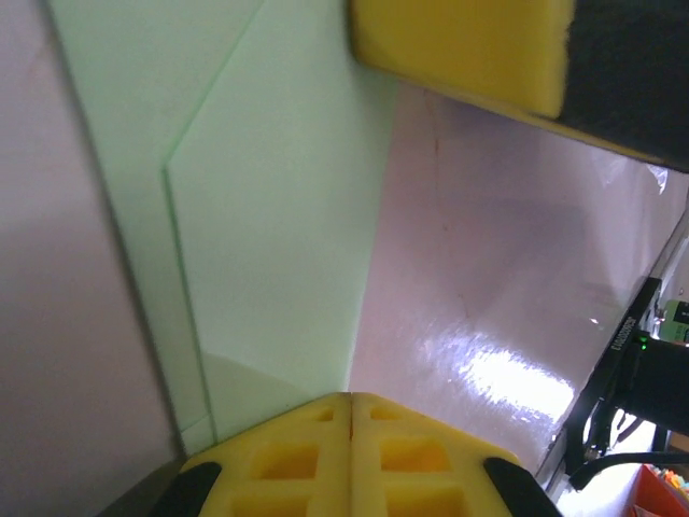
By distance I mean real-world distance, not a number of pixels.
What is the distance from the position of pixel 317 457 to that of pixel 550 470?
0.810ft

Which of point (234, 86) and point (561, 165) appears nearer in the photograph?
point (234, 86)

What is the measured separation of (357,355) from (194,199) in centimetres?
5.6

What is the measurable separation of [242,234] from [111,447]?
3.9cm

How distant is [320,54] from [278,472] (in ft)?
0.245

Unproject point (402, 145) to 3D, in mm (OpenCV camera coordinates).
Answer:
(13, -26, 99)

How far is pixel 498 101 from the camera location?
0.065m

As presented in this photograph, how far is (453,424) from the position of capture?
0.483 ft

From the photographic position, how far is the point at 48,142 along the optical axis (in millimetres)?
51

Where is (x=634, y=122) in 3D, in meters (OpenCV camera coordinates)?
(0.042, -0.020, 0.060)

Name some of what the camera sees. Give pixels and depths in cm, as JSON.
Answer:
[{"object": "thin light-green paper sheet", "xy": [275, 225], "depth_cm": 7.8}]

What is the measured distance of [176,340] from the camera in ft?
0.223

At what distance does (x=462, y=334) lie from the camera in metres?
0.139

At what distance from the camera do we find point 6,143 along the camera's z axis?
49mm

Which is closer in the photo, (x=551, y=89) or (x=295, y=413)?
(x=551, y=89)

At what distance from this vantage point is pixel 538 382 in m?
0.207

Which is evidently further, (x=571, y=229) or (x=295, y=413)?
(x=571, y=229)

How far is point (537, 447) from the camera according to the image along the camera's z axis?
0.228 metres
